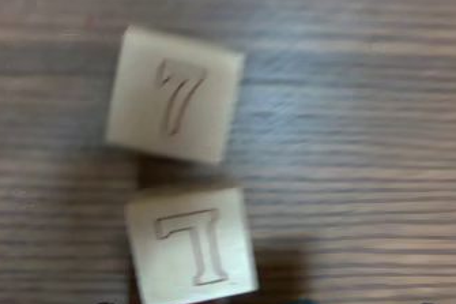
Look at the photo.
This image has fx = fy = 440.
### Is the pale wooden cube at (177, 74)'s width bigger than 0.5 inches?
Yes

